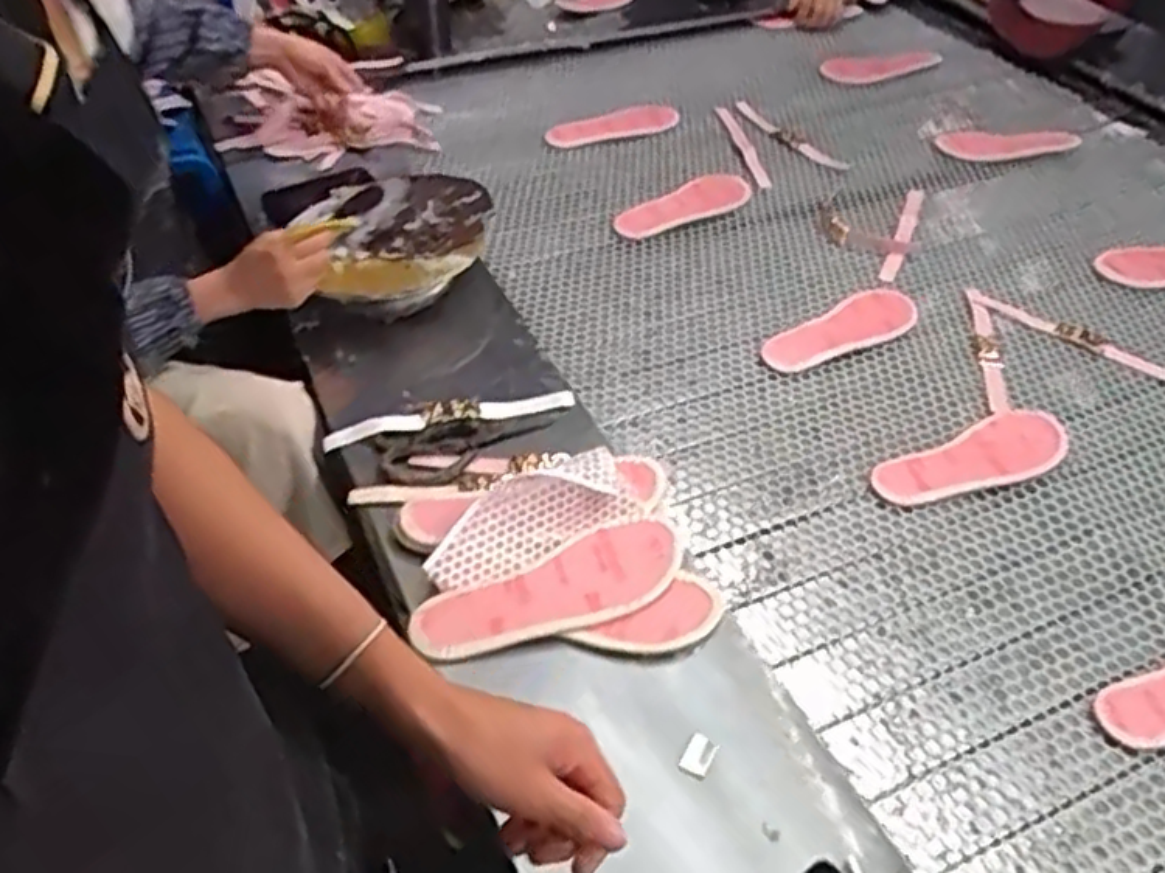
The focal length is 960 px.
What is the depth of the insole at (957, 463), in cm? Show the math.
Edge pixels: (873, 491), (1064, 427)
Physical span ≈ 20.8 cm
Span in pixels = √((1064 - 873)² + (491 - 427)²) = 201 px
Depth = focal length · physical span / span in pixels = 960 · 20.8 / 201 = 99.3 cm
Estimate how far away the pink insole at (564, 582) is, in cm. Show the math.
Edge pixels: (415, 648), (681, 543)
Physical span ≈ 24.4 cm
Span in pixels = √((681 - 415)² + (648 - 543)²) = 286 px
Depth = focal length · physical span / span in pixels = 960 · 24.4 / 286 = 81.9 cm
